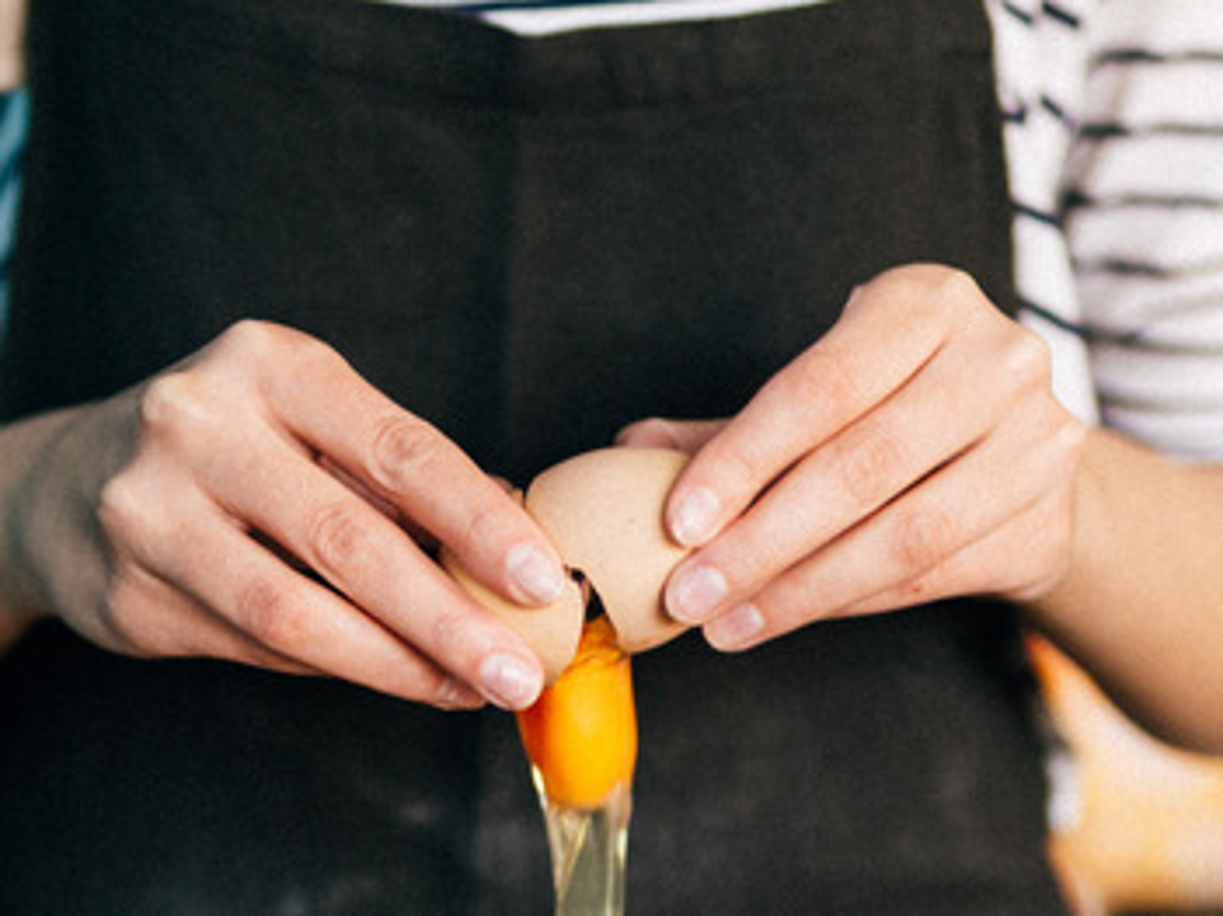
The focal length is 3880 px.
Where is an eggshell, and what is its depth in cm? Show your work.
Pixel: (614, 534)
Opposite edges: (590, 454), (653, 646)
Apparent span = √((653 - 590)² + (646 - 454)²) = 202 px
True span ≈ 4.5 cm
Depth = focal length · true span / apparent span = 3880 · 4.5 / 202 = 86.4 cm
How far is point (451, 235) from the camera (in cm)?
103.8
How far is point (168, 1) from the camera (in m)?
1.042
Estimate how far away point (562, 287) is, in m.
1.037
